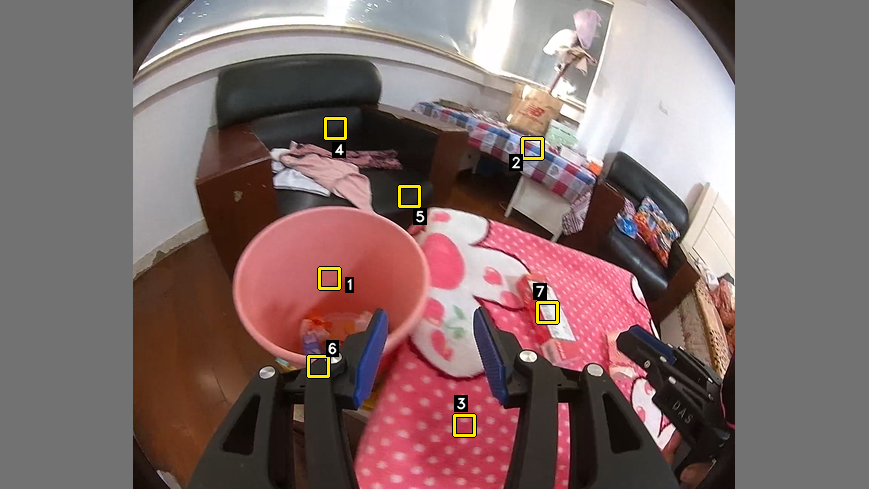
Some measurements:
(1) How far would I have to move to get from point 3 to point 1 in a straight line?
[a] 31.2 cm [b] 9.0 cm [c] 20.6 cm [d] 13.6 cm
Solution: a
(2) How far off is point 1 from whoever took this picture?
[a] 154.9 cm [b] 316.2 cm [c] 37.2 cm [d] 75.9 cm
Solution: c
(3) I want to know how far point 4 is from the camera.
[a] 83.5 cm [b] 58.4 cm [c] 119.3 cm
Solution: a
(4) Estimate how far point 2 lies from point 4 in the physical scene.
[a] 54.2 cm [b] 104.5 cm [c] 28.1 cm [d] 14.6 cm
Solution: b
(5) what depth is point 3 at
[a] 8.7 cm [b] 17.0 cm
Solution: b
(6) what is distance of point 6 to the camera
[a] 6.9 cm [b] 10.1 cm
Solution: a
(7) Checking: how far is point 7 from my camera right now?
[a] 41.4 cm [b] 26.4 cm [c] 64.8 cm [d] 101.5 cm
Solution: b
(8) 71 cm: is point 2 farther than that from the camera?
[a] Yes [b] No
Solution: a
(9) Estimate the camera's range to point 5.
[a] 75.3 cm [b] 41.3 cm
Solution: a
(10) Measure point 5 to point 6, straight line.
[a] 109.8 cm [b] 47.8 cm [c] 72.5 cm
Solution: c
